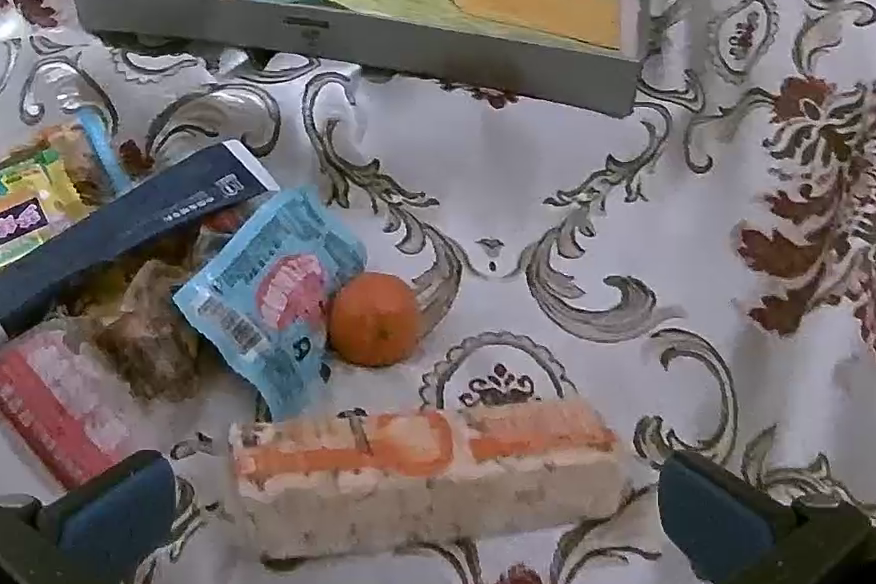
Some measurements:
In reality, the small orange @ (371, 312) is 3.6 cm wide.
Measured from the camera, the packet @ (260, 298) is 27.4 cm away.
